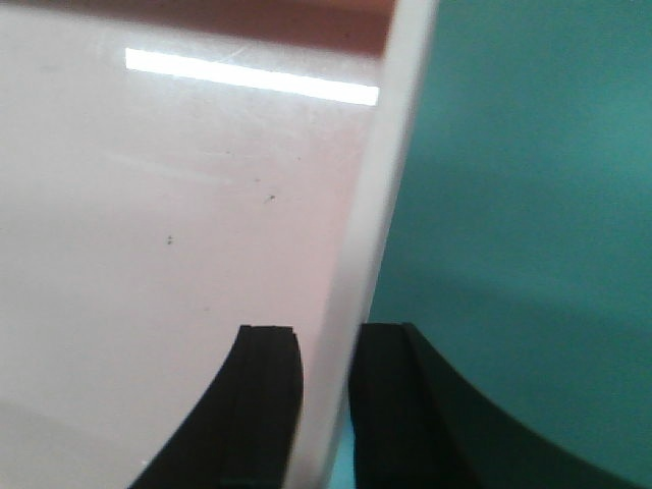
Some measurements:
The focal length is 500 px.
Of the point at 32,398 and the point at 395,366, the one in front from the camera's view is the point at 395,366.
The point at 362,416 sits 8.7 centimeters from the camera.
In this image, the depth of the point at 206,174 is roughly 19.9 centimeters.
